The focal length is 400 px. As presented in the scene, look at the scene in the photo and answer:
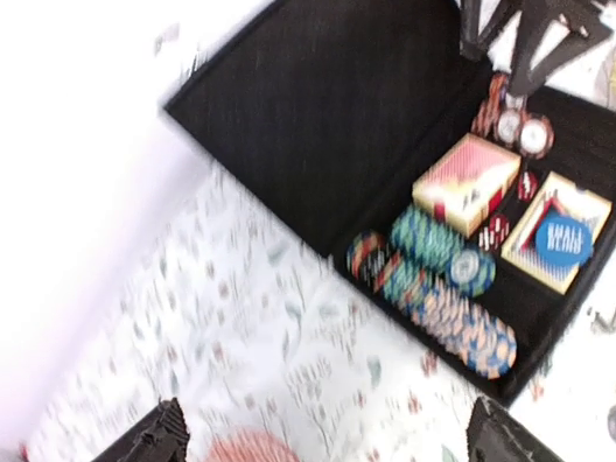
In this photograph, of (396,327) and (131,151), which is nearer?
(396,327)

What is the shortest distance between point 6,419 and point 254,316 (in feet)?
1.721

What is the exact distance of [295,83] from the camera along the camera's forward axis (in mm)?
320

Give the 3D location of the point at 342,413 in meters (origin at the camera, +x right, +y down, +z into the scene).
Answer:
(0.030, 0.165, 0.332)

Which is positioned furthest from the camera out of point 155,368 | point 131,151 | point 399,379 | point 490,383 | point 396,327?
point 131,151

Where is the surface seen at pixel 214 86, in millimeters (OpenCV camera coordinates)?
(-74, -113, 293)

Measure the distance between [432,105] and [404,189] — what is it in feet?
0.320

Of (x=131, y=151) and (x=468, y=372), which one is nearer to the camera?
(x=468, y=372)

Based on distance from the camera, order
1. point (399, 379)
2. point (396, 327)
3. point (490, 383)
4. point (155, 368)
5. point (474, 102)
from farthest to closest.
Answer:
1. point (155, 368)
2. point (474, 102)
3. point (396, 327)
4. point (399, 379)
5. point (490, 383)

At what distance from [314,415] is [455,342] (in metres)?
0.151

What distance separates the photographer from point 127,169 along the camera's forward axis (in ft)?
1.711

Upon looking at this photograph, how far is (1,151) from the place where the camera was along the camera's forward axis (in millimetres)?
387

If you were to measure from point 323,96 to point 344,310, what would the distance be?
0.202 m

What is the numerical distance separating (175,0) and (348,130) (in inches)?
12.86

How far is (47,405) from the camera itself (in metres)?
0.540

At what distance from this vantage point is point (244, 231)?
1.620 ft

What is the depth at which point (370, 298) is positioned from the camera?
341mm

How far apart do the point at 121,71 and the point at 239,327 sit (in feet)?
1.174

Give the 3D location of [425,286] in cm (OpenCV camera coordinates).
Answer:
(9.6, 4.6, 31.4)

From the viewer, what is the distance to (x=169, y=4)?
1.492 ft

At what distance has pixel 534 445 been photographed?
6.5 centimetres

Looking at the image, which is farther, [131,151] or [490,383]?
[131,151]

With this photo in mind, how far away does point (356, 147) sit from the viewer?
1.182 feet
